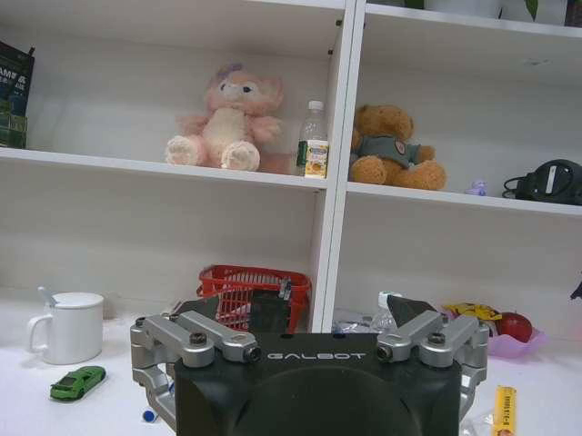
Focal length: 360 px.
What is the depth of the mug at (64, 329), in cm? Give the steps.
Real size ≈ 11.4 cm
Edge pixels: (61, 364), (69, 292)
Size in pixels = √((69 - 61)² + (364 - 292)²) = 72 px
Depth = focal length · real size / size in pixels = 360 · 11.4 / 72 = 57.0 cm
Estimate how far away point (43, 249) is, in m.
0.925
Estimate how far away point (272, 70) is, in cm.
90.4
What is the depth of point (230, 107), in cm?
80.0
